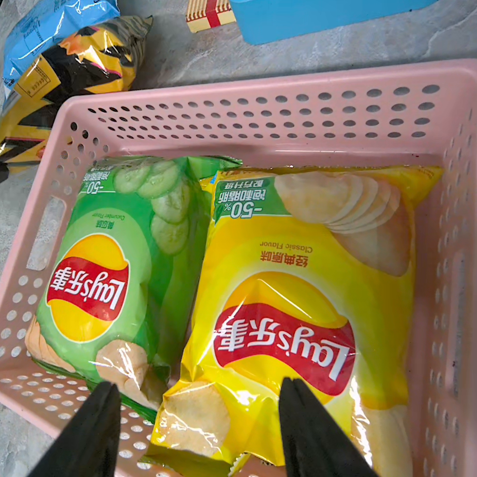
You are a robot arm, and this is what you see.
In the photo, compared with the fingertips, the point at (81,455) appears lower.
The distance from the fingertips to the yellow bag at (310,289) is 0.11 m.
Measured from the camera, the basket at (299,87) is 0.22 m away.
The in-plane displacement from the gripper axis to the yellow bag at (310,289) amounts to 0.07 m to the right and 0.03 m down.
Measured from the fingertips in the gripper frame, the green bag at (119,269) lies 0.06 m to the left, 0.05 m down and 0.14 m forward.
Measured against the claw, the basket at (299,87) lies right.
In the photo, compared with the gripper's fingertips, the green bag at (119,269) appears higher.
